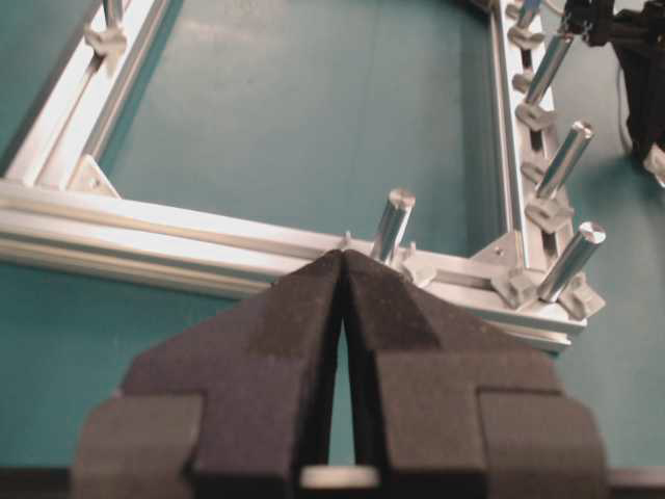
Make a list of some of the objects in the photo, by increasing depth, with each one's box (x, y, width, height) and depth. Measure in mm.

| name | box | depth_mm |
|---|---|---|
| silver metal rod | [370, 188, 46, 75] | 292 |
| silver metal rod | [538, 221, 68, 82] | 295 |
| aluminum profile frame | [0, 0, 586, 351] | 325 |
| silver metal rod | [536, 121, 57, 78] | 337 |
| silver metal rod | [525, 33, 49, 71] | 394 |

